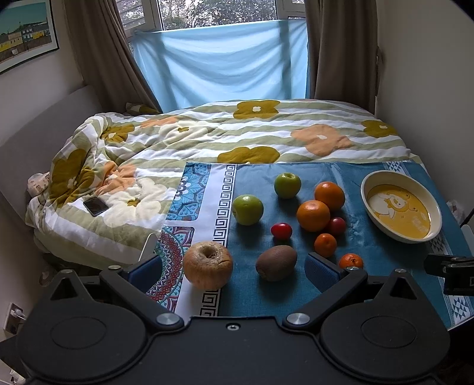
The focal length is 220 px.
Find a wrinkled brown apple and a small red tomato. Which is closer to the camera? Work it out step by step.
Wrinkled brown apple: pixel (208, 265), depth: about 27.8 cm
Small red tomato: pixel (280, 230), depth: about 35.4 cm
Depths: 27.8 < 35.4
Closer: wrinkled brown apple
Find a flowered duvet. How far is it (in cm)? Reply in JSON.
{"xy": [127, 160], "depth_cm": 101.3}
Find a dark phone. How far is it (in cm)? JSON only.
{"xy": [96, 206], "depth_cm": 78.1}
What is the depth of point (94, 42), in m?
1.055
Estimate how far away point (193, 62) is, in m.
1.376
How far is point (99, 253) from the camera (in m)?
0.665
